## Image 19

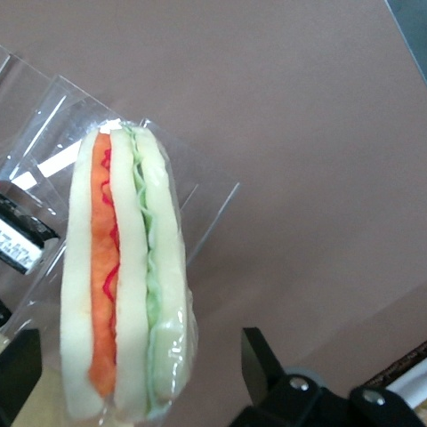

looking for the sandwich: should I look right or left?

left

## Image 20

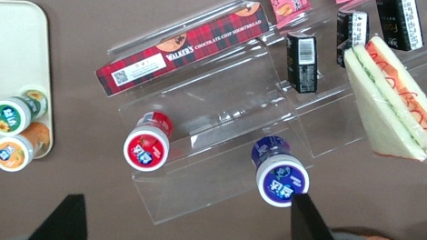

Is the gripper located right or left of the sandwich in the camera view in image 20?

left

